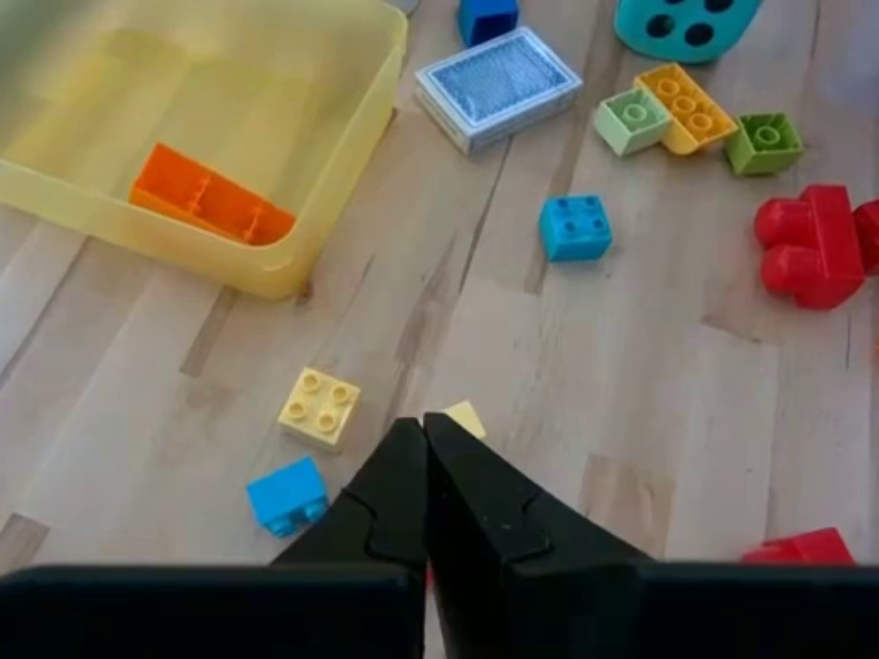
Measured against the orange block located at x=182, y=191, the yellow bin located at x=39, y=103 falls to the left in the image.
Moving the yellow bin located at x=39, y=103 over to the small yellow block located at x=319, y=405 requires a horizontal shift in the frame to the right.
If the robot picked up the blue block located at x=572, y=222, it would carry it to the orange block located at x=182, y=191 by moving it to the left in the frame.
